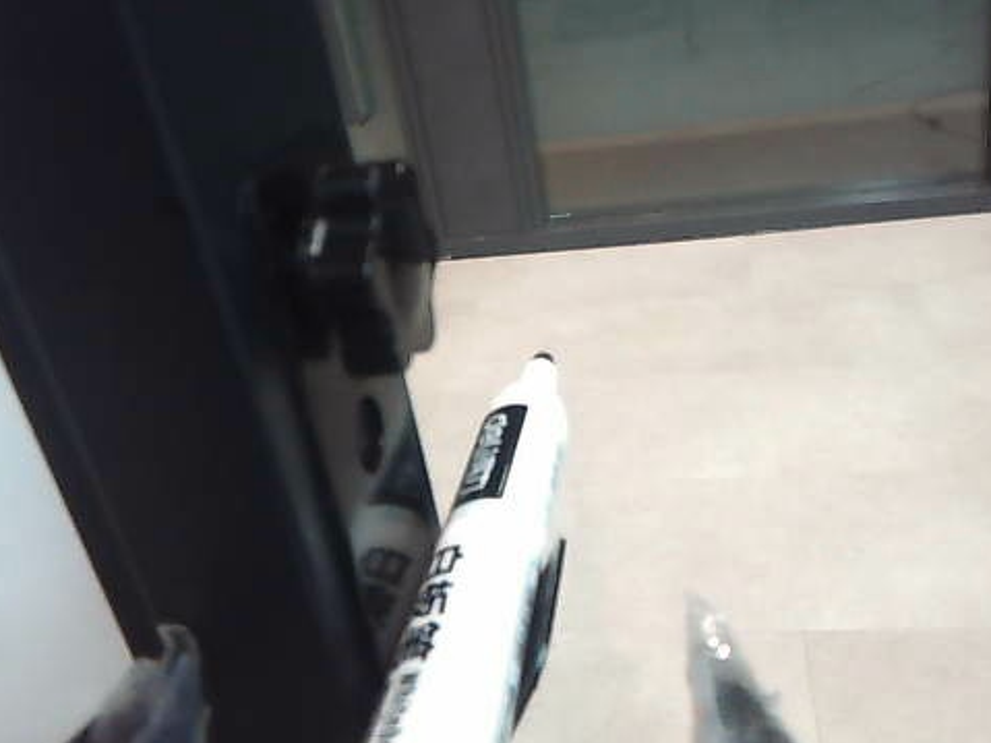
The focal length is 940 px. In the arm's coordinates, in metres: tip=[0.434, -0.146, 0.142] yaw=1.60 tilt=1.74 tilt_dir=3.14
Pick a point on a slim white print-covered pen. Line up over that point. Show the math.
Slim white print-covered pen: pixel (472, 630)
Where the gripper would land: (452, 709)
Gap right in the picture ~ 0.001 m
Gap up in the picture ~ 0.011 m
Picture right, in the arm's axes = (cos(yaw), sin(yaw)) = (cos(1.60), sin(1.60)) = (-0.029, 1.000)
Picture up, in the arm's axes = (-sin(yaw), cos(yaw)) = (-1.000, -0.029)
Move = gap right * picture right + gap up * picture up = 0.001 * (-0.029, 1.000) + 0.011 * (-1.000, -0.029) = (-0.011, 0.001) m
New position = tip + move = (0.434, -0.146) + (-0.011, 0.001) = (0.423, -0.145) m
Length of the move = sqrt((-0.011)**2 + 0.001**2) = 0.011 m
Lined up already (within 0.02 m)? 0.011 < 0.02, so yes
